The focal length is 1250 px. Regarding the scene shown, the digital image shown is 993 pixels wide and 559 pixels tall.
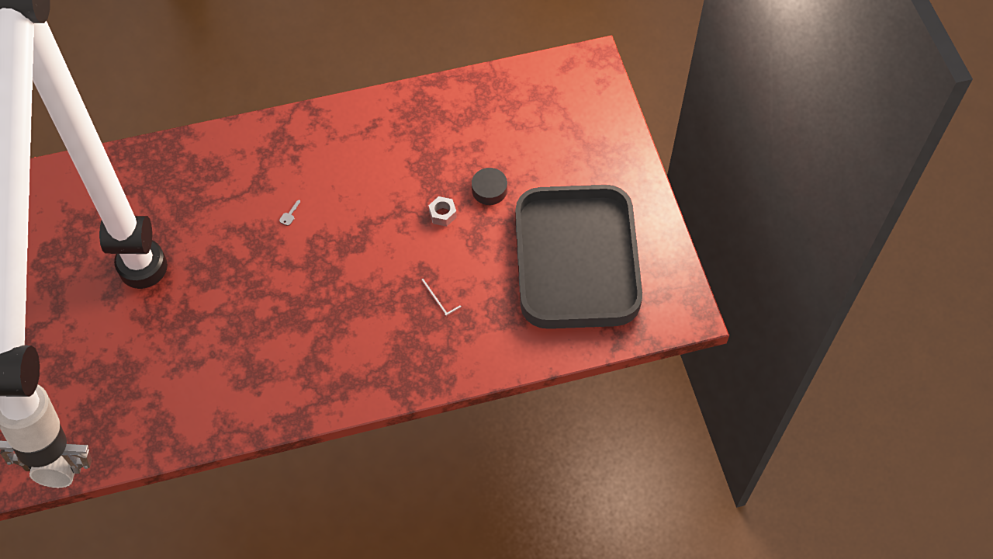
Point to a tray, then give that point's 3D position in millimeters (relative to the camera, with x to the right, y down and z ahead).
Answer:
[577,257], at (124, -34, 1922)

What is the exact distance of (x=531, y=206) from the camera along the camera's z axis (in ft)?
6.450

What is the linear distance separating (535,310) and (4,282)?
0.789 m

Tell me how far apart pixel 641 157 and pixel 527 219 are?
217mm

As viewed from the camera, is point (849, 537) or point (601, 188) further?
point (849, 537)

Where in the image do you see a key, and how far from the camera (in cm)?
(288,216), 195.9 cm

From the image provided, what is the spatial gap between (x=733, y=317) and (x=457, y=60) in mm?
1207

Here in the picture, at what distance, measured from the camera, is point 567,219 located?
1954 millimetres

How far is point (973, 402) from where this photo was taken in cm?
278.4

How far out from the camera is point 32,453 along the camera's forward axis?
1.460 metres

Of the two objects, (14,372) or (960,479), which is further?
(960,479)

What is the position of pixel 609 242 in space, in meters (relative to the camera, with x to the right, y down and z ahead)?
(0.174, -0.057, 1.934)

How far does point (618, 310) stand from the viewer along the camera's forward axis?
1.878 m

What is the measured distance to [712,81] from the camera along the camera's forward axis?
218.6 cm

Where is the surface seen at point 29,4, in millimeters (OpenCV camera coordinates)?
(-515, -303, 1382)

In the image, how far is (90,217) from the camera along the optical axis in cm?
196.3

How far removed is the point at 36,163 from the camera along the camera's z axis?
2012 mm

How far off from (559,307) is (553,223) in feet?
0.486
